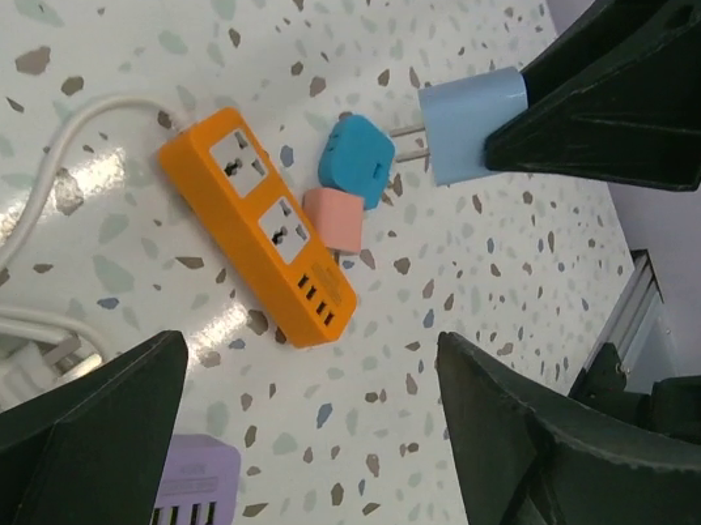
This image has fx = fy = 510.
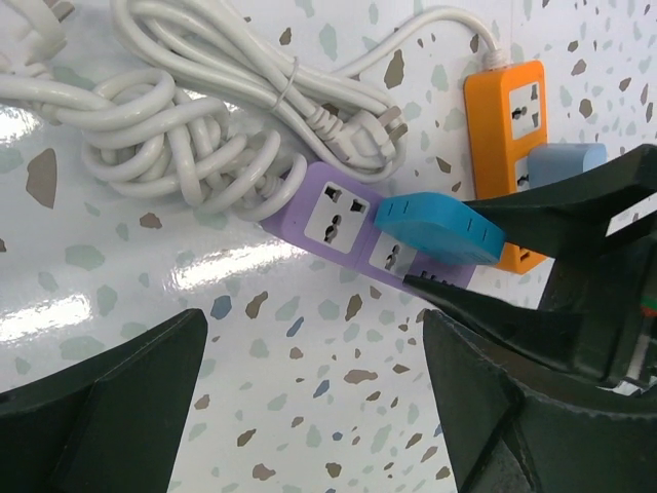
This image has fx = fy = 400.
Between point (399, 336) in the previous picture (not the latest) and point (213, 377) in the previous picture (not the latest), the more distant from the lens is point (399, 336) in the previous picture (not the latest).
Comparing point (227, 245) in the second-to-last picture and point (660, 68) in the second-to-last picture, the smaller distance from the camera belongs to point (660, 68) in the second-to-last picture.
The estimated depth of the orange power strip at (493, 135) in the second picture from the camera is 0.28 metres.
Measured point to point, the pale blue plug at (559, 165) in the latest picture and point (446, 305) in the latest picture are 0.14 metres apart.
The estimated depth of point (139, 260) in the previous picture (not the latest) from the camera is 0.29 metres.
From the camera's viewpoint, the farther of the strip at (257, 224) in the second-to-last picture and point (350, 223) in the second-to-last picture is point (350, 223) in the second-to-last picture.
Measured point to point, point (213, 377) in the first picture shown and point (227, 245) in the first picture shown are 0.08 metres apart.
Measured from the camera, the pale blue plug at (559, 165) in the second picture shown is 0.27 metres away.
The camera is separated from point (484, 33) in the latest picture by 0.28 metres.
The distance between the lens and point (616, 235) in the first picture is 0.73 metres.
